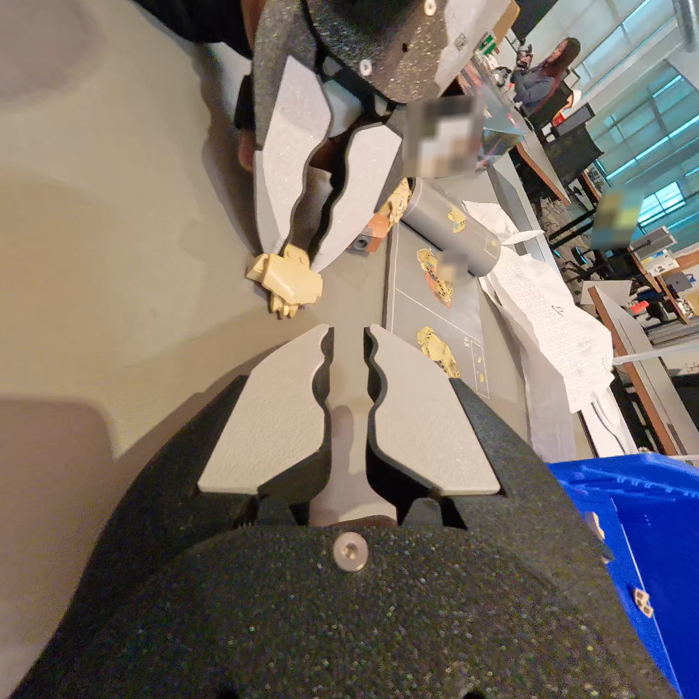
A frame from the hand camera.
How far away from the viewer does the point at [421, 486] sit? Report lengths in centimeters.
~6.5 centimeters
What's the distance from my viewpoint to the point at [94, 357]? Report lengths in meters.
~0.114 meters
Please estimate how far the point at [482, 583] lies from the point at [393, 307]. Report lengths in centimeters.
~19.8 centimeters
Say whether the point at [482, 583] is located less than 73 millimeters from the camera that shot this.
yes
